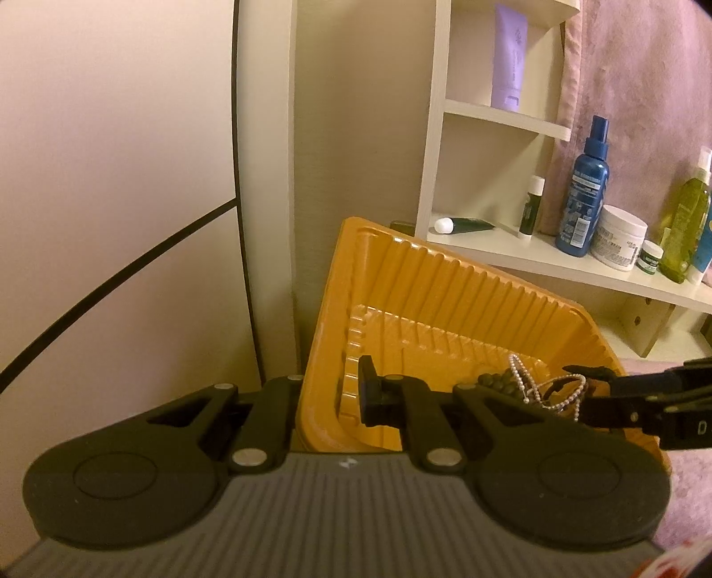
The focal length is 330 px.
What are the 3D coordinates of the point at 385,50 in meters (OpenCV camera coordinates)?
(0.040, -0.252, 0.290)

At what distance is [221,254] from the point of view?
355mm

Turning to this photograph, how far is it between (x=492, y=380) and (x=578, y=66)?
33.6 cm

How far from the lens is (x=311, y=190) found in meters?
0.39

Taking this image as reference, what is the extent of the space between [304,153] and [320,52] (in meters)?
0.12

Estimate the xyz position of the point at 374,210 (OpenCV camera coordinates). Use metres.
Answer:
(0.032, -0.090, 0.395)

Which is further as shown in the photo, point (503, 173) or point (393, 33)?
point (503, 173)

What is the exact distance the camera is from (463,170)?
0.34 m

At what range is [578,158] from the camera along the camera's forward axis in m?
0.26

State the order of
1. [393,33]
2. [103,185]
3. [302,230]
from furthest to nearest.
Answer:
[302,230], [393,33], [103,185]

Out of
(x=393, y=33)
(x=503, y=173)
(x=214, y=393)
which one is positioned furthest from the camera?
(x=503, y=173)

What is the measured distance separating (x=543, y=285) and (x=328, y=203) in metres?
0.29

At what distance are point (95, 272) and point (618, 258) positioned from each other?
48.6 cm

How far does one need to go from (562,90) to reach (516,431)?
36.0cm

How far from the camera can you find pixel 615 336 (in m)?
0.33

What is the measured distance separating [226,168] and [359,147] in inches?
5.93

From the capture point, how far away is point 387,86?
0.31m

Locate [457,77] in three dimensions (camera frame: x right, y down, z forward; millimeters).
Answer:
(117, -222, 291)

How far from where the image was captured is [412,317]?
0.962ft

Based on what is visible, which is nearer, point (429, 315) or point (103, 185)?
point (103, 185)

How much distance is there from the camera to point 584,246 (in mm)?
287

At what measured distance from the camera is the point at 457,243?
0.30 m

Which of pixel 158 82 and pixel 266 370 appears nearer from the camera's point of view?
pixel 158 82
